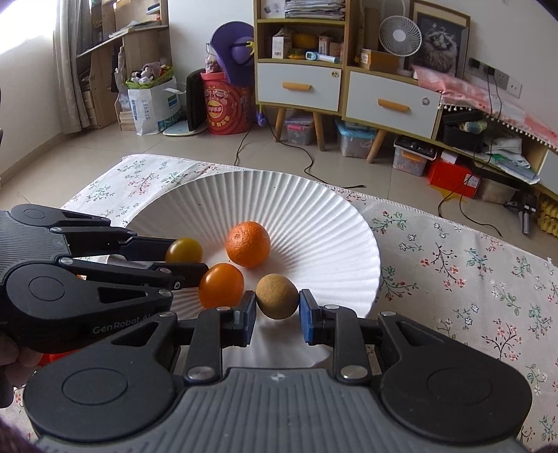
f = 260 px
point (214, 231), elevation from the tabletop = 1.7cm
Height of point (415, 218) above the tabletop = 0.0cm
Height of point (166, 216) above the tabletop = 3.4cm
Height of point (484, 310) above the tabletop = 0.0cm
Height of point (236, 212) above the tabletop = 2.3cm
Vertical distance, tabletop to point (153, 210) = 4.1cm
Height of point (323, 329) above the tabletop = 8.9cm
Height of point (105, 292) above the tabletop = 9.4cm
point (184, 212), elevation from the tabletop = 3.1cm
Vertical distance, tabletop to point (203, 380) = 12.0cm
